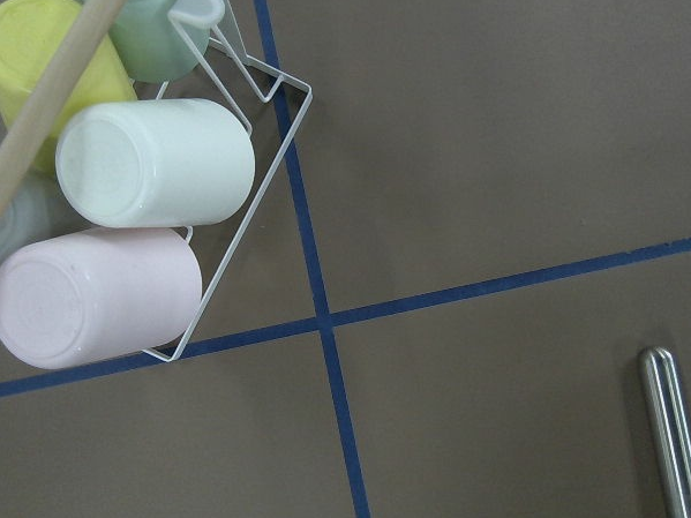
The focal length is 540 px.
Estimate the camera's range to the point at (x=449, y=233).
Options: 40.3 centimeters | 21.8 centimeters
40.3 centimeters
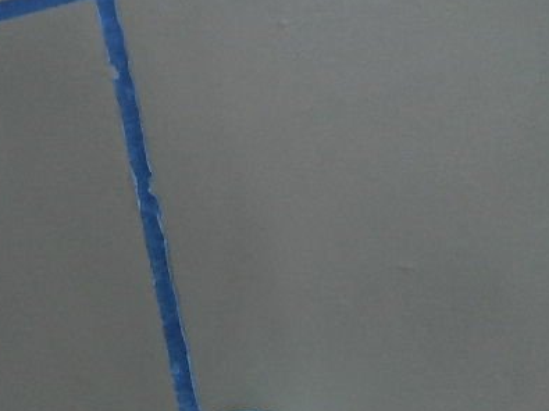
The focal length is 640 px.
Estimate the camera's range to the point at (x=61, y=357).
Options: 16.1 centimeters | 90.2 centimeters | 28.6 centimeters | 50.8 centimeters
28.6 centimeters
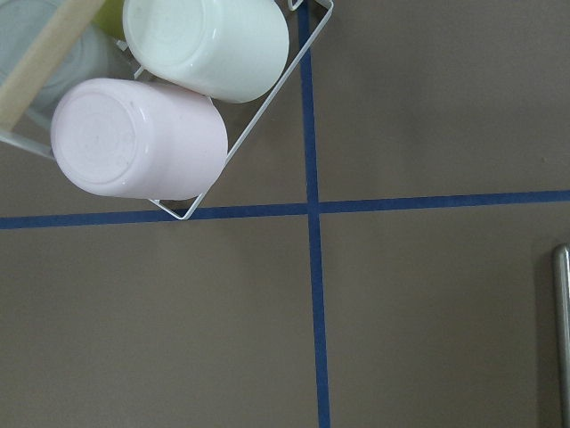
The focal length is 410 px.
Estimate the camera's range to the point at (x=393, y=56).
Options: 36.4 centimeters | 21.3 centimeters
36.4 centimeters
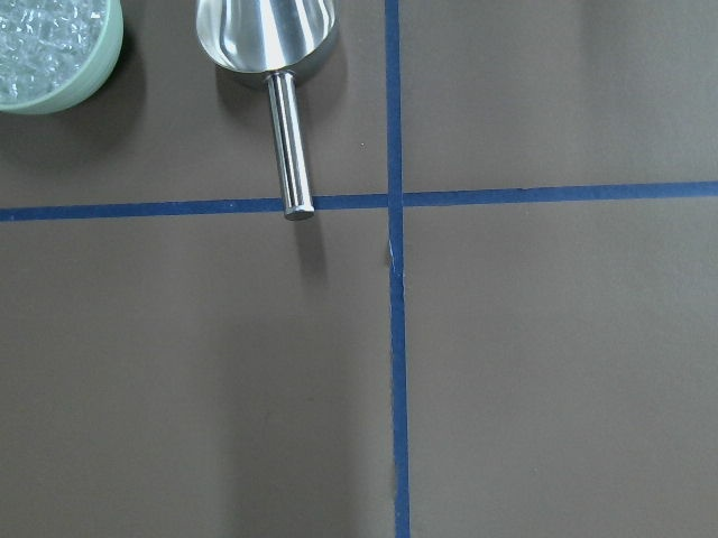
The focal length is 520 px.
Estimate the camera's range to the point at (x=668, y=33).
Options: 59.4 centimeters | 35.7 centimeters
35.7 centimeters
